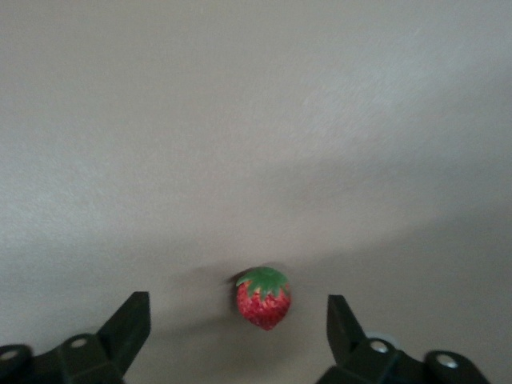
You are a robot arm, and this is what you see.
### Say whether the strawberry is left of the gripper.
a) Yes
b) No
b

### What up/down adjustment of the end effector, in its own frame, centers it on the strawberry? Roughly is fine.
1 cm up

